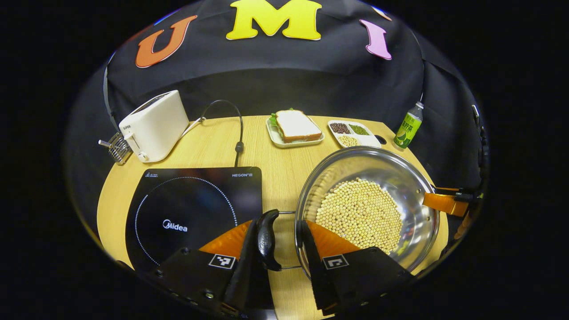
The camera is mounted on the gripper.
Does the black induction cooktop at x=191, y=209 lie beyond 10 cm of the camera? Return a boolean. true
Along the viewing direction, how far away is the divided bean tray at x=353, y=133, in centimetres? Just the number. 41.3
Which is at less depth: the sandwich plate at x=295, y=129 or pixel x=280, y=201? pixel x=280, y=201
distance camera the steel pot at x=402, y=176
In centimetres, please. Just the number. 20.8
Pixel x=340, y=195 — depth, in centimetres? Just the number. 22.7
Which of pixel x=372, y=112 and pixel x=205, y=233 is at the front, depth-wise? pixel x=205, y=233
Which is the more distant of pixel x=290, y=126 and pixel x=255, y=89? pixel x=255, y=89
